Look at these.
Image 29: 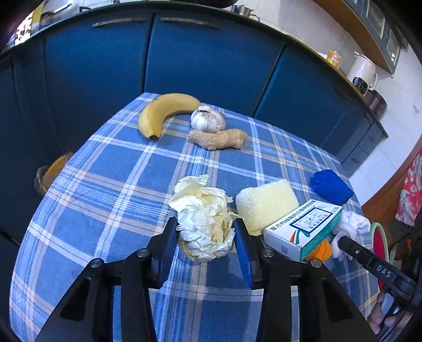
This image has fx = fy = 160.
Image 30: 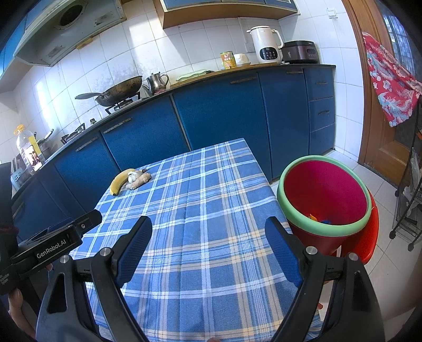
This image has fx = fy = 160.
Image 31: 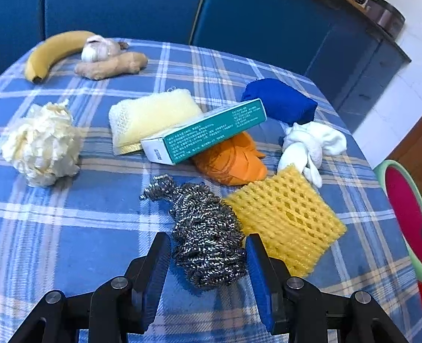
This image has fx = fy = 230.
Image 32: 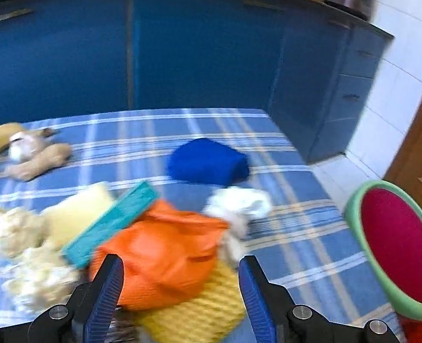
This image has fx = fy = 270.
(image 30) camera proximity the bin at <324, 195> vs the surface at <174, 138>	bin at <324, 195>
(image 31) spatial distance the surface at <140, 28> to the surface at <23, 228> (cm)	52.1
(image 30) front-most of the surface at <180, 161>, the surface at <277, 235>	surface at <277, 235>
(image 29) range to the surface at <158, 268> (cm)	6.8
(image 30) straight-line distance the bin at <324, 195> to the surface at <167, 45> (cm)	132.7
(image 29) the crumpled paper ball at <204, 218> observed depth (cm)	10.7
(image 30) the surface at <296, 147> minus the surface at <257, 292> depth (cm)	86.1
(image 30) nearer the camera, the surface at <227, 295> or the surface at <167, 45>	surface at <227, 295>
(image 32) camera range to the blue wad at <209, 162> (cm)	29.8
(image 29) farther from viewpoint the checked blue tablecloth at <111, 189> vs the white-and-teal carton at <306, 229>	checked blue tablecloth
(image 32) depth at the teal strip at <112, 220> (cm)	18.8
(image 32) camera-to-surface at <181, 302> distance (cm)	17.8
